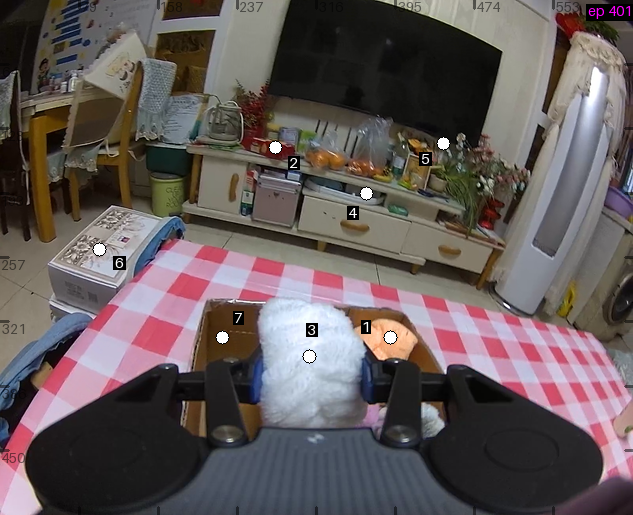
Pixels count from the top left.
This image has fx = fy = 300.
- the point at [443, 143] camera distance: 132.6 cm
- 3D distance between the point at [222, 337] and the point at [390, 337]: 15.4 cm
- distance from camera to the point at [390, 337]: 24.6 cm
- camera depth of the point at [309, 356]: 11.3 cm
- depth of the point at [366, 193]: 129.7 cm
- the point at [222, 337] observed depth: 26.7 cm
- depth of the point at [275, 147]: 114.0 cm
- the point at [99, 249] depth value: 40.8 cm
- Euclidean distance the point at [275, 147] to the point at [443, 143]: 87.2 cm
